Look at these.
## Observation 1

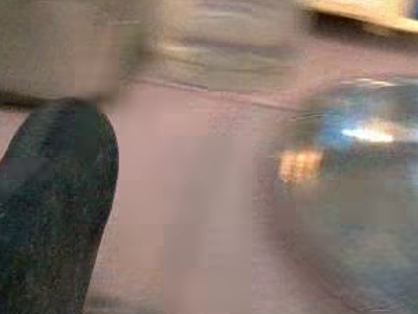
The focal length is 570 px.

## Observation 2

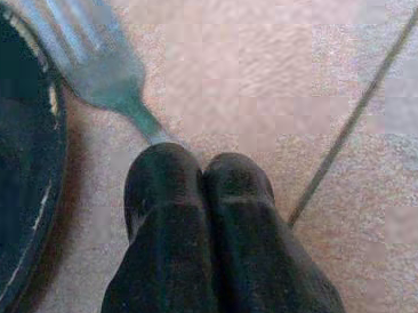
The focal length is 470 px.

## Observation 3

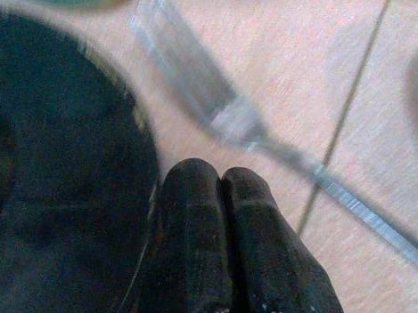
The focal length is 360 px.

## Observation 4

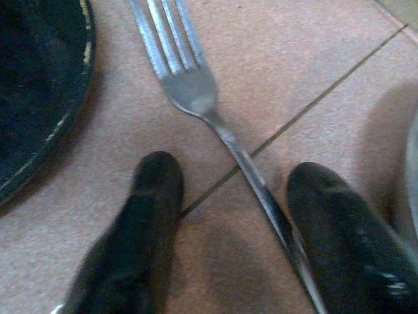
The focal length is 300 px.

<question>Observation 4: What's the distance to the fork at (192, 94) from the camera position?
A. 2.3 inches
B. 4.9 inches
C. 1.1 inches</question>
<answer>B.</answer>
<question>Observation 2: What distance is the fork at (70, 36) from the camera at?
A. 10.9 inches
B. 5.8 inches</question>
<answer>B.</answer>
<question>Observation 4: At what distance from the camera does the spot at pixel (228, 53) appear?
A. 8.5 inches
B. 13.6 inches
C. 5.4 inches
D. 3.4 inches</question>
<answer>C.</answer>
